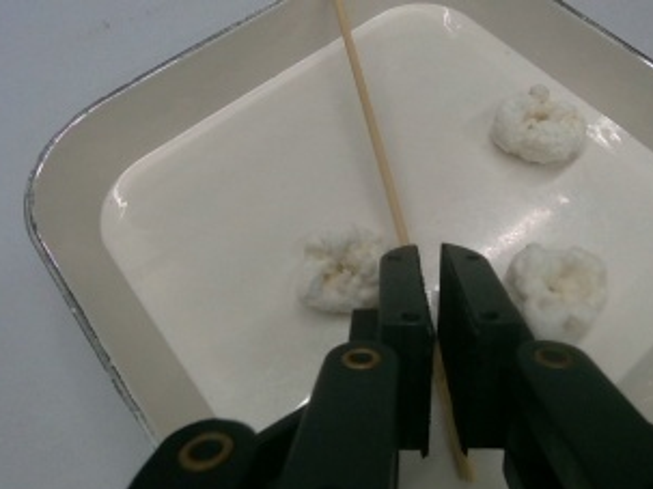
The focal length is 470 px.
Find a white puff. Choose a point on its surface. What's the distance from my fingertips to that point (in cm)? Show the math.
Where the fingertips would meet: at (421, 289), depth ≈ 11.4 cm
White puff: at (537, 132), depth ≈ 12.4 cm
Forward = object depth - fingertip depth = 12.4 - 11.4 = 1.0 cm
Right of the fingertips ≈ 3.2 cm
Down from the fingertips ≈ -4.1 cm
Straight-line distance = √(forward² + right² + down²) = √(1.0² + 3.2² + (-4.1)²) = 5.3 cm
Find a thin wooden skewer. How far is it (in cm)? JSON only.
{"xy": [348, 42], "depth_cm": 15.0}
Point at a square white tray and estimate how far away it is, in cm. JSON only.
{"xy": [212, 166], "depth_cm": 13.5}
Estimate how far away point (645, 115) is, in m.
0.13
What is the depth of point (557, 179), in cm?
13.0
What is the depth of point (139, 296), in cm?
12.0
